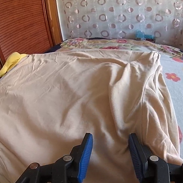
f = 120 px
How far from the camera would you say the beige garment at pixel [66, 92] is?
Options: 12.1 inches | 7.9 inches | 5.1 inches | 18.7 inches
7.9 inches
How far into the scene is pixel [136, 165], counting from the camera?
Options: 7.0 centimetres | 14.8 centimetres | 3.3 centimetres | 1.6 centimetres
7.0 centimetres
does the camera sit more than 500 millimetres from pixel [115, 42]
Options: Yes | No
Yes
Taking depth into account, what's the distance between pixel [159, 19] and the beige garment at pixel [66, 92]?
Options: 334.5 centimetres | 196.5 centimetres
196.5 centimetres
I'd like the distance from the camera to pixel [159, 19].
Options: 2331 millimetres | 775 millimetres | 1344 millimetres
1344 millimetres
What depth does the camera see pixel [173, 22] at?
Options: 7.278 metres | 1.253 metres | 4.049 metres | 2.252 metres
1.253 metres
